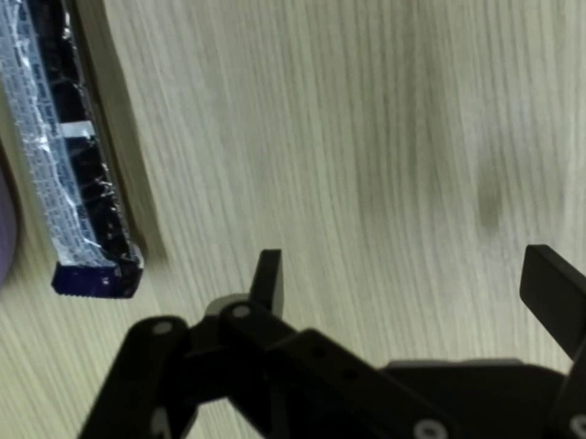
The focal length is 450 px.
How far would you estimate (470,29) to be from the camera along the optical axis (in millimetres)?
163

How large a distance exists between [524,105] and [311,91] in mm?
84

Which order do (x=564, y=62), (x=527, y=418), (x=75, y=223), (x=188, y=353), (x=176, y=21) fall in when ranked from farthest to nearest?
(x=75, y=223) > (x=176, y=21) > (x=564, y=62) > (x=188, y=353) > (x=527, y=418)

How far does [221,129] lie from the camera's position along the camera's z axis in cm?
19.8

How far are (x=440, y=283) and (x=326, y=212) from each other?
0.201ft

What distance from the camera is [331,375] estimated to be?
83 millimetres

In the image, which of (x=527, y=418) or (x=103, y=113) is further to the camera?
(x=103, y=113)

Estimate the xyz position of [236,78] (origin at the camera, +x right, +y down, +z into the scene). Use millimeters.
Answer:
(-24, -59, 189)

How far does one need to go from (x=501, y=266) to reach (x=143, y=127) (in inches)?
6.76

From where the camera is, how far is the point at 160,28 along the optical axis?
188 mm

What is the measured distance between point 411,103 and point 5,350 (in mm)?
268

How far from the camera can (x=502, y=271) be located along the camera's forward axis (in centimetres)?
19.2

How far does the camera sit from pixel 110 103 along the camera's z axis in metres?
0.205

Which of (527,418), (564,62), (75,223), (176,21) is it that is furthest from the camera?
(75,223)

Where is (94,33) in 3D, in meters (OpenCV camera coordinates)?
(-0.085, -0.080, 0.196)

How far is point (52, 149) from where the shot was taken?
19.6 cm

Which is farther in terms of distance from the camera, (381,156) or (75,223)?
(75,223)

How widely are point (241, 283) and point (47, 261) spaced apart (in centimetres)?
10.6

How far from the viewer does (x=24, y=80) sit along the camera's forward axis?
0.188 m

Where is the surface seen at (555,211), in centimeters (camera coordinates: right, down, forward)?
(10.8, -0.3, 17.8)

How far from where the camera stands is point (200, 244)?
0.723 feet

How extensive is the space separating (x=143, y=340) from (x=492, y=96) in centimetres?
15.0

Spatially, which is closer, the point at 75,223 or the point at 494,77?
the point at 494,77
